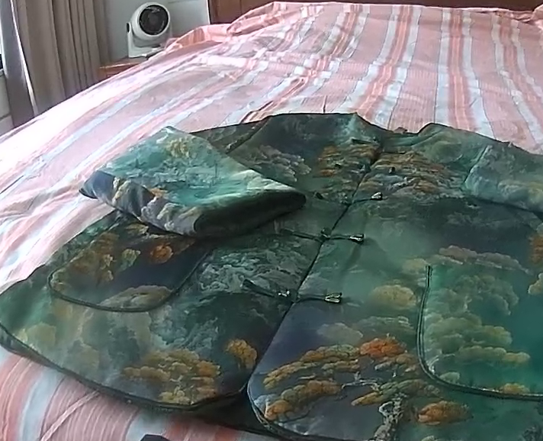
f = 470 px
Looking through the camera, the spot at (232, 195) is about 47.6 centimetres away.
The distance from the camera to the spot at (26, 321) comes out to 36.6 centimetres.
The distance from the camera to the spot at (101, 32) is 240.4 centimetres.
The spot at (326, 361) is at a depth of 29.8 centimetres.
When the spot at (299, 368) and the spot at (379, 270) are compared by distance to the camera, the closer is the spot at (299, 368).
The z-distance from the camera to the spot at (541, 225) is 42.3 centimetres.
